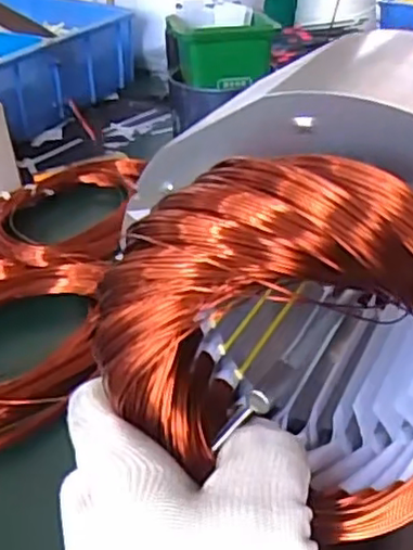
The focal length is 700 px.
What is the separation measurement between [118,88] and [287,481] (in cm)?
72.4

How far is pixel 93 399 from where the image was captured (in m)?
0.23

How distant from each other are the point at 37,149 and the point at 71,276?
0.961ft

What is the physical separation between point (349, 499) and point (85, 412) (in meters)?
0.09

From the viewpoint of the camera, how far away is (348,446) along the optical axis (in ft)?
0.76

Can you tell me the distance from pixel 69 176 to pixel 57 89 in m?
0.18

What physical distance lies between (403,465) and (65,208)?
451 millimetres

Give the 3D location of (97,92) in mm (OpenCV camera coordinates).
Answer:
(-119, -203, 822)

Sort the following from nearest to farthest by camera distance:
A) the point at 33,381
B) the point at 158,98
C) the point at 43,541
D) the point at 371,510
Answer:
1. the point at 371,510
2. the point at 43,541
3. the point at 33,381
4. the point at 158,98

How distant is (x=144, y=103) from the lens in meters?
0.82

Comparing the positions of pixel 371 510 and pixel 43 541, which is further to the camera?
pixel 43 541

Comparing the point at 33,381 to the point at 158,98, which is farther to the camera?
the point at 158,98

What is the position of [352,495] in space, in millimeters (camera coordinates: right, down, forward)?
(46, 69, 212)

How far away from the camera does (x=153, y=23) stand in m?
0.88

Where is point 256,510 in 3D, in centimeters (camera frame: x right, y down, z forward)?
(1.3, 6.1, 17.6)

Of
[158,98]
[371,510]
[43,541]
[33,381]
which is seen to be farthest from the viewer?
[158,98]

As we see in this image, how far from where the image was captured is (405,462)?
0.683 ft

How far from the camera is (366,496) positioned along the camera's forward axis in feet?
0.68

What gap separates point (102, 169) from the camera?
24.06 inches

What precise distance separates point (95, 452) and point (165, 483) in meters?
0.03

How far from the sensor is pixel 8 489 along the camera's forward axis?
14.01 inches

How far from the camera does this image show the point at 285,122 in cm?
18.7
